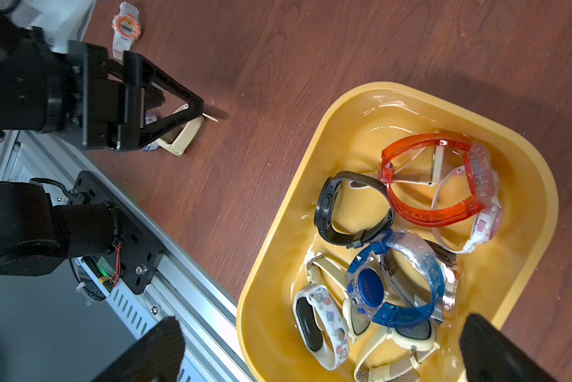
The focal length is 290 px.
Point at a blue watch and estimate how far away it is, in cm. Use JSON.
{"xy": [364, 282], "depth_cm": 24.0}
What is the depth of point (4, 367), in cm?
45.8
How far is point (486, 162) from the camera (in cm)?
20.2
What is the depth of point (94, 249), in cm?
35.3
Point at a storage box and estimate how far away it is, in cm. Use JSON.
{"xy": [384, 111], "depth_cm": 25.0}
